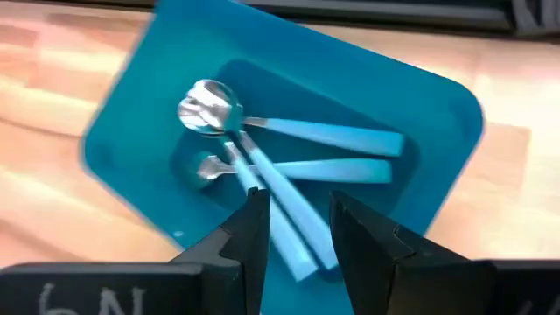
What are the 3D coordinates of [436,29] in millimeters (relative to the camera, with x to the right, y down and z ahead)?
(101, -80, 180)

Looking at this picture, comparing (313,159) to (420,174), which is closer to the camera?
(420,174)

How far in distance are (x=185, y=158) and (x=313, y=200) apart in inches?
4.12

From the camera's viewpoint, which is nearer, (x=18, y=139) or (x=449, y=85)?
(x=449, y=85)

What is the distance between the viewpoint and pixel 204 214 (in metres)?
0.20

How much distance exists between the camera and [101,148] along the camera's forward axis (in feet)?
0.58

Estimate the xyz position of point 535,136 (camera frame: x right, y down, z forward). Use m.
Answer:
(0.142, -0.010, 0.156)

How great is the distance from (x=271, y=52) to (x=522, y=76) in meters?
0.15

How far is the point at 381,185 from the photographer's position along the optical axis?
0.570ft

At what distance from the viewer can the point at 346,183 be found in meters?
0.18

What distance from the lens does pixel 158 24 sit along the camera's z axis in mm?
171

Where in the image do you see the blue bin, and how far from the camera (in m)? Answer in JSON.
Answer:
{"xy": [437, 114], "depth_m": 0.138}

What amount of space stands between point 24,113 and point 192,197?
0.23 metres

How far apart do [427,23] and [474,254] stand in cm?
14.0

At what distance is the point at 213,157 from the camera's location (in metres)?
0.21

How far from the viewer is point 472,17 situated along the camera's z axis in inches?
6.44

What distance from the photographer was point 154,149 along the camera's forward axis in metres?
0.21

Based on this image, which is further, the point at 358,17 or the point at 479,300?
the point at 358,17
